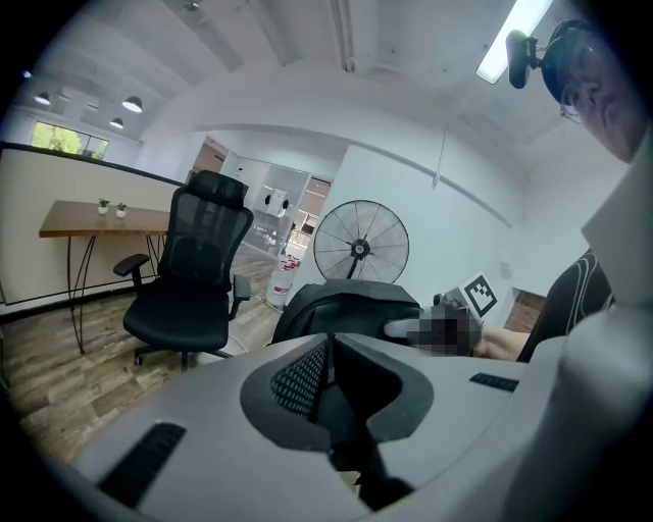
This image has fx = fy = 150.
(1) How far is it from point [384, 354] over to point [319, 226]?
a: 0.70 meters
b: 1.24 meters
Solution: b
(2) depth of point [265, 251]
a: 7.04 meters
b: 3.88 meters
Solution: b
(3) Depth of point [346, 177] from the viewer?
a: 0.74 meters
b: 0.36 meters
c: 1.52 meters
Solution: c
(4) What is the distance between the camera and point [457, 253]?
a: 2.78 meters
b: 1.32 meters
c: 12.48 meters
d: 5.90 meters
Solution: b
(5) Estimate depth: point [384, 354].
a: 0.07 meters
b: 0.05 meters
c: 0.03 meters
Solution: a
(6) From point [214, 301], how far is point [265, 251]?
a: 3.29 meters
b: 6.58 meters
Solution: a
